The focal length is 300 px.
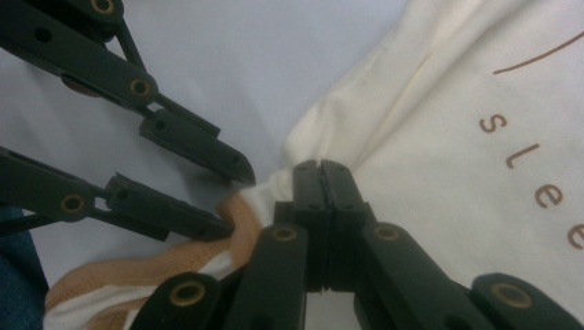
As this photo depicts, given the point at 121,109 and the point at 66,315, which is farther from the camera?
the point at 121,109

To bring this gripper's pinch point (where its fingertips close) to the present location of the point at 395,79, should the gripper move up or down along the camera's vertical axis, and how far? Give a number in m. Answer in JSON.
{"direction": "up", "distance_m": 0.037}

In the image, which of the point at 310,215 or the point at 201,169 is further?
the point at 201,169

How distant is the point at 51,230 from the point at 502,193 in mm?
187

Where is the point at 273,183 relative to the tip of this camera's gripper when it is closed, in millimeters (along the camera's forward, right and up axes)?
(-14, -15, 3)

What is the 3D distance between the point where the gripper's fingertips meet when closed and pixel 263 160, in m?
0.025

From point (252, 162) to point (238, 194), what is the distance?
0.027 meters

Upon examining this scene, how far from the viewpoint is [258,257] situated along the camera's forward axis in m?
0.060

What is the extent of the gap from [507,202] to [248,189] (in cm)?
8.6

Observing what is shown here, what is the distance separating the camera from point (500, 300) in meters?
0.051

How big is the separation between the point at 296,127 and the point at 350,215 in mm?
44

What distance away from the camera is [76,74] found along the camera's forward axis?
80 millimetres

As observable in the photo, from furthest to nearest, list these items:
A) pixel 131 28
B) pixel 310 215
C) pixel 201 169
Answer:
pixel 131 28, pixel 201 169, pixel 310 215

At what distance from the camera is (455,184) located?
4.04 inches

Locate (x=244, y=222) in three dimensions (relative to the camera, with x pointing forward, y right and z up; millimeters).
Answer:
(92, -14, -17)

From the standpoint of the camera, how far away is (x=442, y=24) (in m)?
0.098

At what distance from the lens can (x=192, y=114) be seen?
0.347 feet

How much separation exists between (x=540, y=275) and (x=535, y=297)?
52 mm

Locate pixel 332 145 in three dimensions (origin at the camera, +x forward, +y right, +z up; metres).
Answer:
(0.098, 0.013, 0.007)

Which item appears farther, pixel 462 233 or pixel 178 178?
pixel 178 178

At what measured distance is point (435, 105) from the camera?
111 mm

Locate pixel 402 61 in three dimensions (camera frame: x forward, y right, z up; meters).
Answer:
(0.108, 0.040, 0.038)

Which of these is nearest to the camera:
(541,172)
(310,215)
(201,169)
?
(310,215)

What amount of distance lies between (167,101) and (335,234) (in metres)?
0.070

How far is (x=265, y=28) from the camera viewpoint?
0.452 ft

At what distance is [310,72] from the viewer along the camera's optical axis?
4.97 inches

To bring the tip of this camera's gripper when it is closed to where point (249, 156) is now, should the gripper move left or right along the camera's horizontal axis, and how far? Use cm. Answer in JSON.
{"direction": "left", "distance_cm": 2.6}
